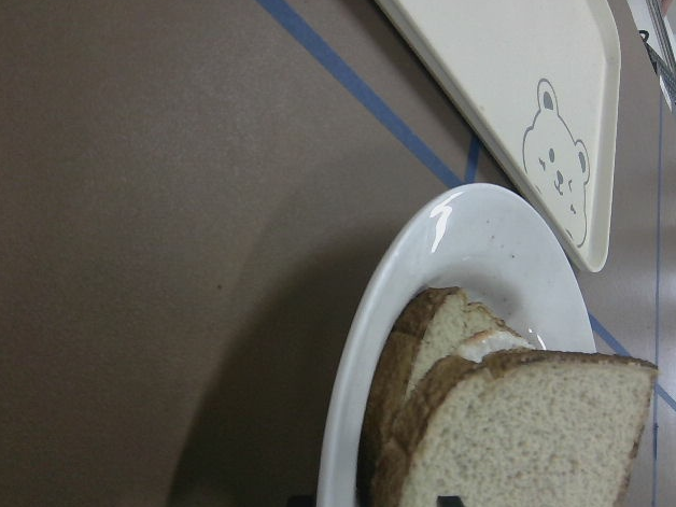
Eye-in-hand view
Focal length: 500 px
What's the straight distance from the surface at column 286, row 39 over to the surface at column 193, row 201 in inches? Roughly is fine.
3 in
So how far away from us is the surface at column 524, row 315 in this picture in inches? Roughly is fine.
10 in
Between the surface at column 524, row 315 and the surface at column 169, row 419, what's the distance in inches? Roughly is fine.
7 in
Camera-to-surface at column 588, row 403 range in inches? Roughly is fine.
7 in
